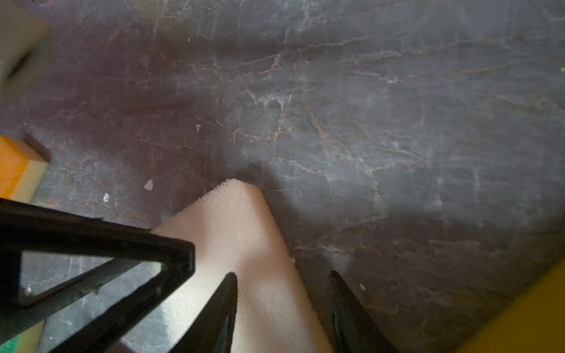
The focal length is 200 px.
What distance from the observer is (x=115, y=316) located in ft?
0.232

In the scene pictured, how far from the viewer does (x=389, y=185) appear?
107 mm

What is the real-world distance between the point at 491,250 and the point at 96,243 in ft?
0.522

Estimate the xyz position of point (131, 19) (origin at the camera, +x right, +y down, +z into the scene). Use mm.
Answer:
(-152, -147, 204)

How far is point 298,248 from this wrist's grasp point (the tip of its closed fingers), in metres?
0.026

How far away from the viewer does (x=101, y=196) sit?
0.568 ft

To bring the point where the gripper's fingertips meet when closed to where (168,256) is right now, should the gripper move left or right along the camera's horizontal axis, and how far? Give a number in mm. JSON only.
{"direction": "left", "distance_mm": 46}

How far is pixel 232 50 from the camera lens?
15.6cm

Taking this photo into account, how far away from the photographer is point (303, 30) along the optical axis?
0.139 m

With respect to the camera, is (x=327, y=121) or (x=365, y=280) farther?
(x=327, y=121)

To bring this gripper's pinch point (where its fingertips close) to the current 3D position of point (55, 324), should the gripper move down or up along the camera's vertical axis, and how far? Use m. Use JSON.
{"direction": "down", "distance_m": 0.068}

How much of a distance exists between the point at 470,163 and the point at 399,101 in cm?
4.5

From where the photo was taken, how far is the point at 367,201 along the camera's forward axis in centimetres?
10.9

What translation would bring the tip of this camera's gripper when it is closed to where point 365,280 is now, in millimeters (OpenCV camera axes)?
(46, 2, 8)

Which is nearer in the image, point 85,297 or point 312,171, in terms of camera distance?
point 312,171

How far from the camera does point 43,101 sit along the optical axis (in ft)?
0.751

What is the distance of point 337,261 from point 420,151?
0.071 metres

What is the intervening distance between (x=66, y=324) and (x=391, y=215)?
256mm

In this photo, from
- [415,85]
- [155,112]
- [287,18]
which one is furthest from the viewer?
[155,112]

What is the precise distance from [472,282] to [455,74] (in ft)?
0.320

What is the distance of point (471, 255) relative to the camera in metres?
0.092

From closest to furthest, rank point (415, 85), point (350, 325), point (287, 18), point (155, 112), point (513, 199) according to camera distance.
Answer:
point (350, 325), point (513, 199), point (415, 85), point (287, 18), point (155, 112)

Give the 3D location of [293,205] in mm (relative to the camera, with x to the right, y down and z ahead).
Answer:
(9, 19, 121)

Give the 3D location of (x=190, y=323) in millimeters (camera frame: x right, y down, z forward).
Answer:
(-47, 76, 106)

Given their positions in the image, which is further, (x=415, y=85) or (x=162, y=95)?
(x=162, y=95)

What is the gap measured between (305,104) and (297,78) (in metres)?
0.020

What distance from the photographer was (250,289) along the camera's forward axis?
0.092 metres
